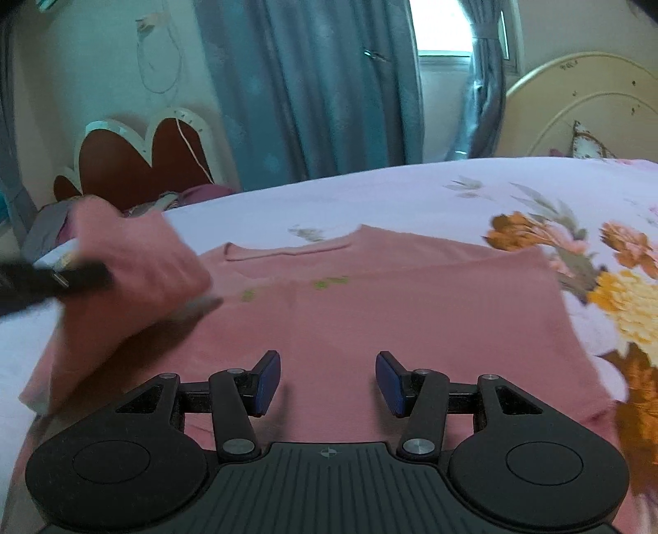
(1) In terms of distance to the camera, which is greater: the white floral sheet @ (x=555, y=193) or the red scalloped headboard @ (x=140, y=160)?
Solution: red scalloped headboard
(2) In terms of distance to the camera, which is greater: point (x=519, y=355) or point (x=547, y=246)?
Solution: point (x=547, y=246)
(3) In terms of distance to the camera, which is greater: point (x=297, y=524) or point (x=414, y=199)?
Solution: point (x=414, y=199)
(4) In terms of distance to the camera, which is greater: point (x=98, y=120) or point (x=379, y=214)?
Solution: point (x=98, y=120)
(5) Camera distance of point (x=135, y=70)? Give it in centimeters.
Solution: 97.8
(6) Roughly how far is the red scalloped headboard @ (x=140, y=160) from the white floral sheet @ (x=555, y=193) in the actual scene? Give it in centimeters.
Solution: 165.6
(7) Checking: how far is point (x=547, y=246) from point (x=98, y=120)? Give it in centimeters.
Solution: 193.3
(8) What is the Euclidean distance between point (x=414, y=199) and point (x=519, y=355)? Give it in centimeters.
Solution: 25.0
